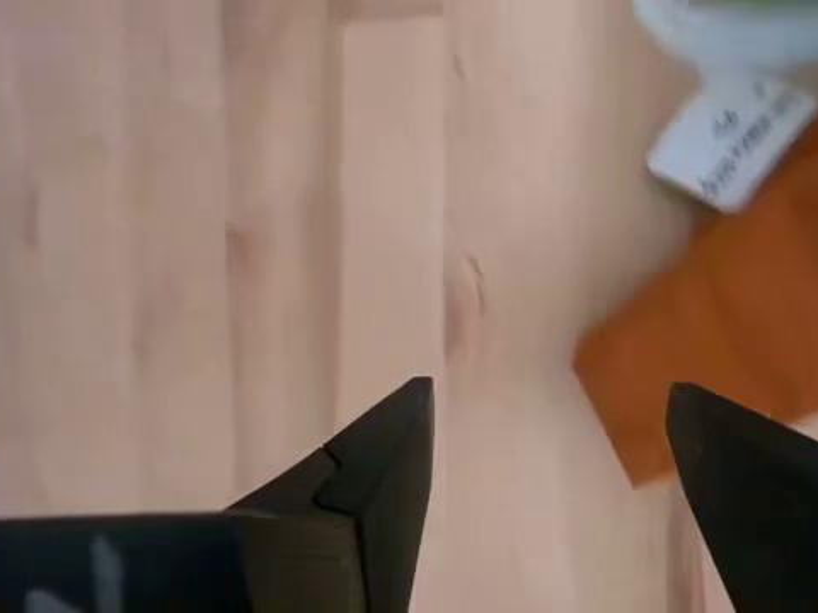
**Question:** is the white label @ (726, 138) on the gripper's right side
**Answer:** Yes.

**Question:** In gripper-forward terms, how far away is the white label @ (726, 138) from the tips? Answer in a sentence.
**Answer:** For the fingertips to be even with the white label @ (726, 138), the arm must advance 9.4 cm.

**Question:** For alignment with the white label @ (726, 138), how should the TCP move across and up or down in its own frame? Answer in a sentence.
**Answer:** Aligning the claw with the white label @ (726, 138) in gripper coordinates takes 6.7 cm right and 4.5 cm up.

